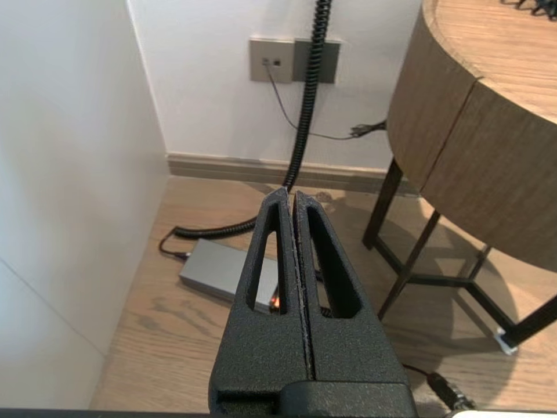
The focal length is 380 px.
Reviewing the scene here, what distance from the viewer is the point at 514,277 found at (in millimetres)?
906

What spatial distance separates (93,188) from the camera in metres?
0.64

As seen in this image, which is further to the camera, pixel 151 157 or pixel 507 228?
pixel 151 157

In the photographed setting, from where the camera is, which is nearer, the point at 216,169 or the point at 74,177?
the point at 74,177

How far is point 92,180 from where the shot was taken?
25.09 inches

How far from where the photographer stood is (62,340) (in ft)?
1.95

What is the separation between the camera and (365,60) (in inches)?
29.38

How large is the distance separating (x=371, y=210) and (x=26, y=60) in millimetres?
810

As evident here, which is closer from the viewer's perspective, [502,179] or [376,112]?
[502,179]

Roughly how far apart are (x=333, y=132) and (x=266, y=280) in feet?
1.25

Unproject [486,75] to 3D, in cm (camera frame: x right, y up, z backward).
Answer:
(18.4, 11.9, -34.3)

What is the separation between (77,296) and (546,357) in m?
0.91

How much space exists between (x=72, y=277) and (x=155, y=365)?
26.8 centimetres

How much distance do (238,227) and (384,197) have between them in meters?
0.36

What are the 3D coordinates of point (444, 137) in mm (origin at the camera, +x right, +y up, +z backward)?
(169, 73, -393)

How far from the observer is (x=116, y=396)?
0.71 m

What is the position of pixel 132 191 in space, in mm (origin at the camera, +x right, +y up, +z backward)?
(-318, 39, -805)

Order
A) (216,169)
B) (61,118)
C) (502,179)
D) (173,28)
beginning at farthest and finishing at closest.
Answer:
1. (216,169)
2. (173,28)
3. (61,118)
4. (502,179)

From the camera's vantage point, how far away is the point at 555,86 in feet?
1.12

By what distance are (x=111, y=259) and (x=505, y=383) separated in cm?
81.5

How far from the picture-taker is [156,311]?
816 mm

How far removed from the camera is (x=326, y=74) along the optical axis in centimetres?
77.7

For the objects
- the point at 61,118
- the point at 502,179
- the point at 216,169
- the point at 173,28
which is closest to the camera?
the point at 502,179
